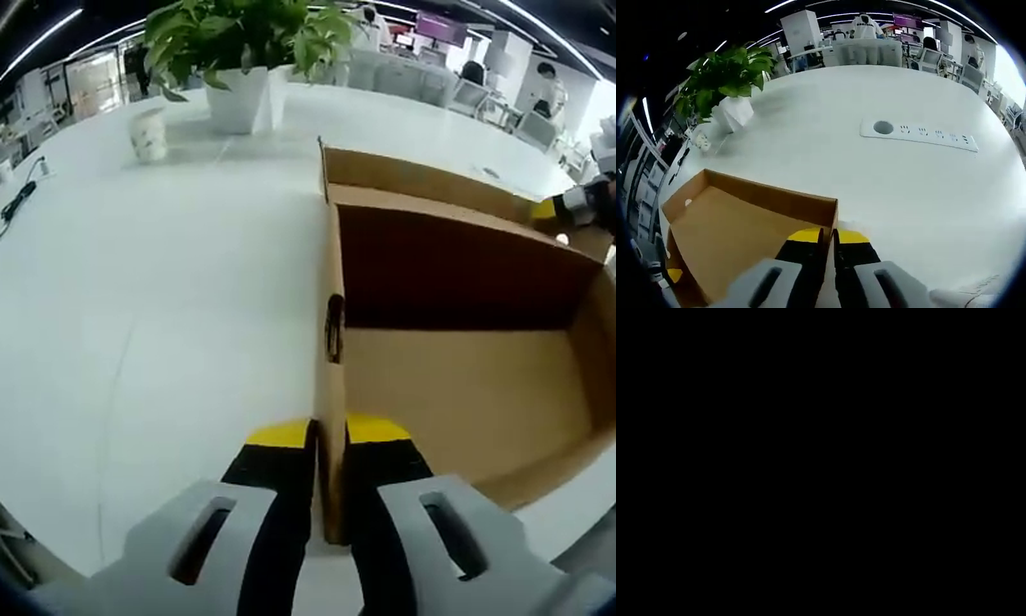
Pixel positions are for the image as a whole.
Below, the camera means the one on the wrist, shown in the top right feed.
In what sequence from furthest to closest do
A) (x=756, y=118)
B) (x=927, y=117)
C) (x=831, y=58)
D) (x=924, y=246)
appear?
(x=831, y=58) → (x=756, y=118) → (x=927, y=117) → (x=924, y=246)

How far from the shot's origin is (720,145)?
0.37 metres

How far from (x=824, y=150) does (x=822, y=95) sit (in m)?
0.25

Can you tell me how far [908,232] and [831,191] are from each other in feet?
0.40

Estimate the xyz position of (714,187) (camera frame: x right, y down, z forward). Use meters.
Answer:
(-0.244, 0.047, 0.216)

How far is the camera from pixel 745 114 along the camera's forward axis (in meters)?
0.38

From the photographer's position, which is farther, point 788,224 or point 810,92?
point 810,92

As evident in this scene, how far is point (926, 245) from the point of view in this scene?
11.4cm

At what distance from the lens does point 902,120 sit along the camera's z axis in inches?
9.82

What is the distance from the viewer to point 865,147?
225mm

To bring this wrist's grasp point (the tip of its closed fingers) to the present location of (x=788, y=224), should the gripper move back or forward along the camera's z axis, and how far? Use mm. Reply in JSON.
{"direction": "forward", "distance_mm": 26}

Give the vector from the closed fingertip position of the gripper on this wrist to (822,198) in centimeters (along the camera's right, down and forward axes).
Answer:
(-1.7, -2.3, 0.1)

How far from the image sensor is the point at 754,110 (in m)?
0.45

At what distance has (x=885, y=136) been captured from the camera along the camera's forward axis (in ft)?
0.76

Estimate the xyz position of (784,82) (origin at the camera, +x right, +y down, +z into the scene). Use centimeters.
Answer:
(-23.9, -46.0, 61.8)

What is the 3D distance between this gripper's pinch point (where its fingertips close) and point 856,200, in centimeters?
5.5

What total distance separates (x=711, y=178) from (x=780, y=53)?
5659 millimetres

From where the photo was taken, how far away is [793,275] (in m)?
0.05

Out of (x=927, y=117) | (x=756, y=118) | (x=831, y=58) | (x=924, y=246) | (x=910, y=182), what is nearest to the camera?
(x=924, y=246)

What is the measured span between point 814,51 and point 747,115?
3.06m

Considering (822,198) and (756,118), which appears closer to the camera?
(822,198)

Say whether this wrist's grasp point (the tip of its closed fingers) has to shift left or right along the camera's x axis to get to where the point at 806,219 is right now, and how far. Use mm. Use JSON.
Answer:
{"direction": "left", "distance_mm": 36}

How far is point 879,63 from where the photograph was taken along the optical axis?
1.76 m

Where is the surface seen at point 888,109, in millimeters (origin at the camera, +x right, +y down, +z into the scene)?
(146, -135, 280)

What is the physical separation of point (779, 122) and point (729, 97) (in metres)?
0.20

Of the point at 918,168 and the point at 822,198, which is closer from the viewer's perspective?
the point at 822,198

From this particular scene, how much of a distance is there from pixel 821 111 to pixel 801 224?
27.2 centimetres
